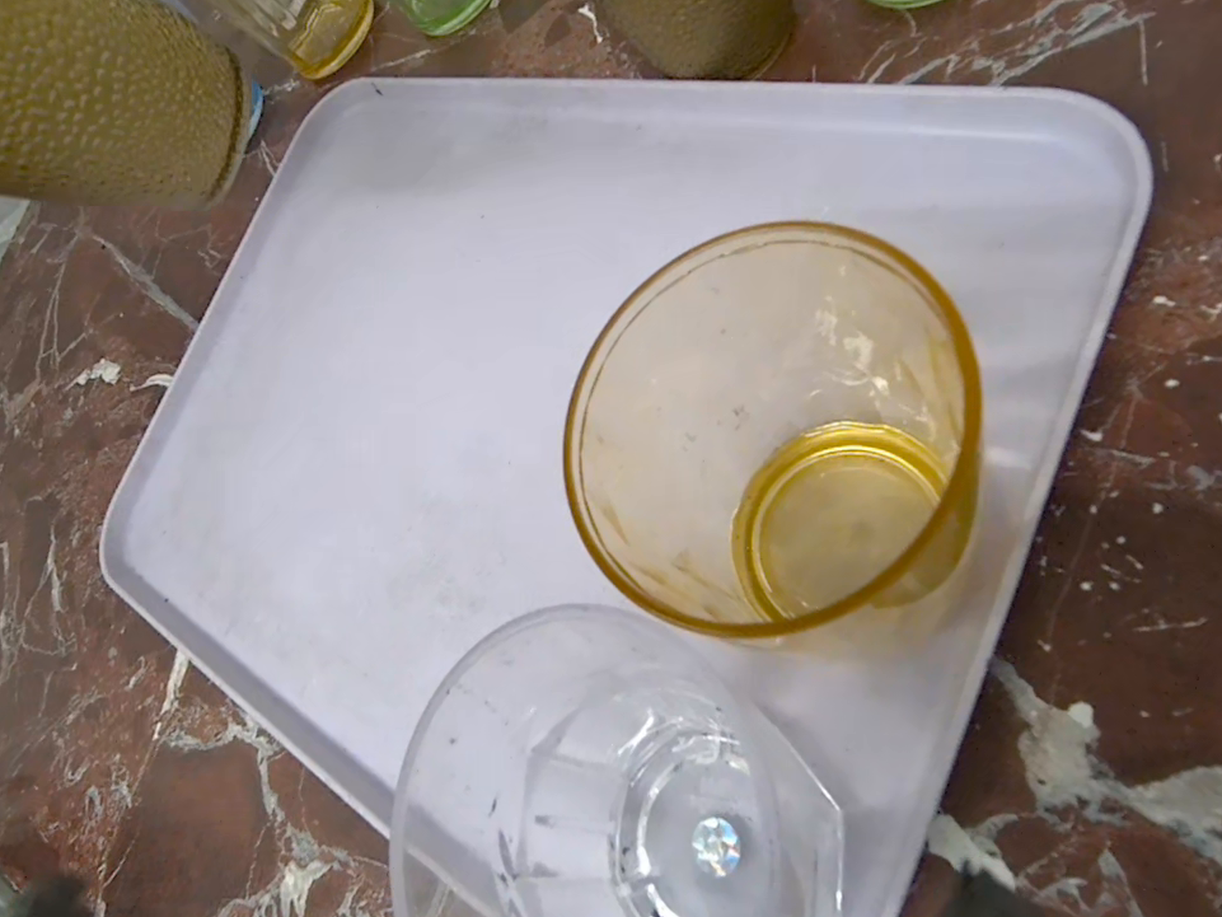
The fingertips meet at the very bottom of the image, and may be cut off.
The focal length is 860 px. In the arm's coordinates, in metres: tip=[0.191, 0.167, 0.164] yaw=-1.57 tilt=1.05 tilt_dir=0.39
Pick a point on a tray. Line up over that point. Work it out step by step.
Tray: pixel (337, 523)
Spot straight below the gripper: (860, 908)
Offset right in the image ≈ -0.189 m
Offset up in the image ≈ 0.130 m
Image right, in the arm's axes = (cos(yaw), sin(yaw)) = (cos(-1.57), sin(-1.57)) = (0.001, -1.000)
Image up, in the arm's axes = (-sin(yaw), cos(yaw)) = (1.000, 0.001)
Move = offset right × image right + offset up × image up = -0.189 × (0.001, -1.000) + 0.130 × (1.000, 0.001) = (0.130, 0.189) m
Target = tip + move = (0.191, 0.167) + (0.130, 0.189) = (0.321, 0.356) m
Distance to move = √(0.130² + 0.189²) = 0.229 m
Already lined up (within 0.02 m)? 0.229 ≥ 0.02, so no
